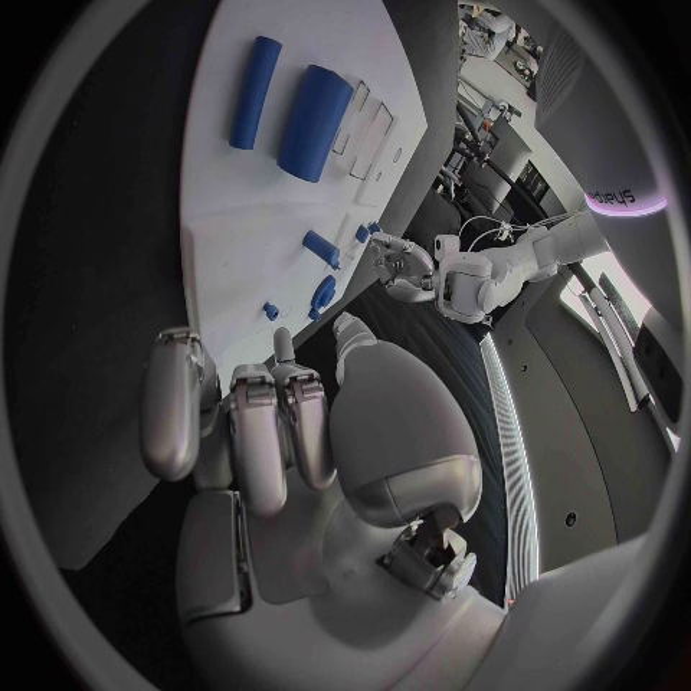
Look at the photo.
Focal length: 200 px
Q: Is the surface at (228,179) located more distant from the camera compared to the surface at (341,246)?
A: No.
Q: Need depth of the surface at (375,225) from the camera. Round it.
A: Close to 34 cm.
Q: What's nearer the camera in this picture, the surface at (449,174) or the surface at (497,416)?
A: The surface at (449,174), it seems.
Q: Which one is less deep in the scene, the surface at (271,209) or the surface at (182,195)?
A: That's the surface at (182,195).
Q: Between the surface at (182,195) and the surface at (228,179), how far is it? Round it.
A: About 3 cm, straight-line.
